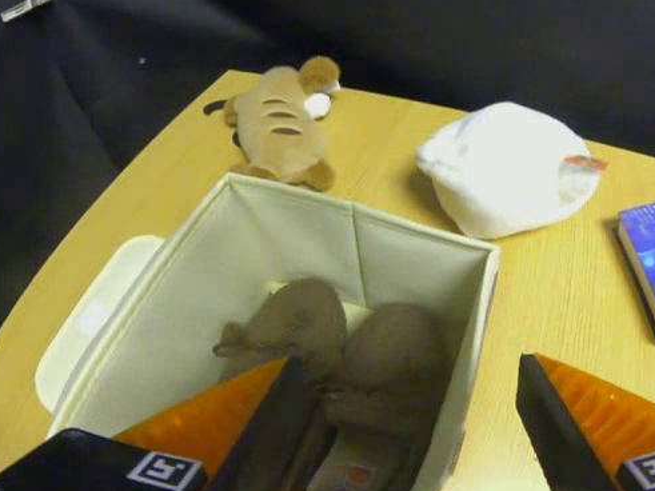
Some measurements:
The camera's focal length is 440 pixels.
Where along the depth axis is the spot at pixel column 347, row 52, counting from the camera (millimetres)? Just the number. 619
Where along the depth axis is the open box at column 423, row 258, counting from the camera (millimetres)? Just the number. 271
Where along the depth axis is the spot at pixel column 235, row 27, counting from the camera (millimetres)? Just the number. 645
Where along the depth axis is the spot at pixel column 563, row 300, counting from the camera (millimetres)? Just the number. 382
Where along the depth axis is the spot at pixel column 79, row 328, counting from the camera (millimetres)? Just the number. 435
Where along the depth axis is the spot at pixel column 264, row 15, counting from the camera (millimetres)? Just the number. 607
